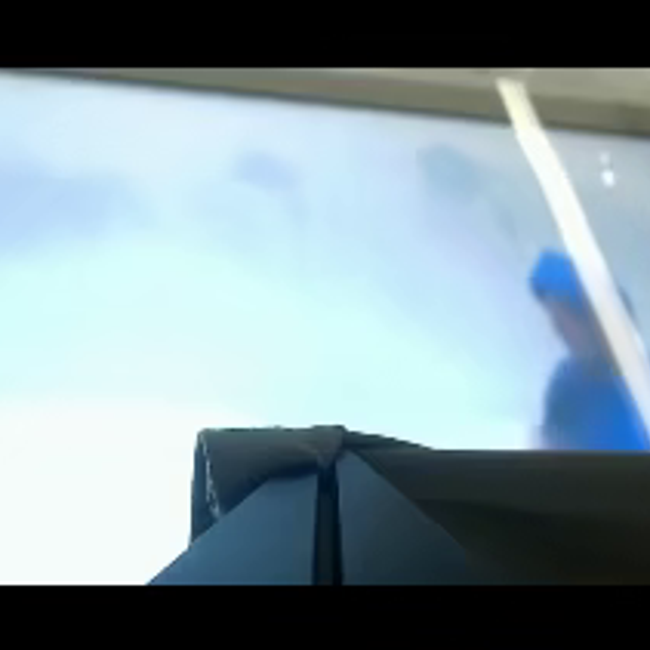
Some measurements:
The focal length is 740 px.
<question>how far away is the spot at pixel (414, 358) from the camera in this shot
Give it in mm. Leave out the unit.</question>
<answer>542</answer>
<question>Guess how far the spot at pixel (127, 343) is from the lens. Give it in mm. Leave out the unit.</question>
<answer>497</answer>
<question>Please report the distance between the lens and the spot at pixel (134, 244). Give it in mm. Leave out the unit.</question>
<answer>545</answer>
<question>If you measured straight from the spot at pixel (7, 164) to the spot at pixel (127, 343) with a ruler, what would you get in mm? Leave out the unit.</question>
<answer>184</answer>
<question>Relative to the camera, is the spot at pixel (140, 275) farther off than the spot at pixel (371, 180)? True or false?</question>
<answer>false</answer>
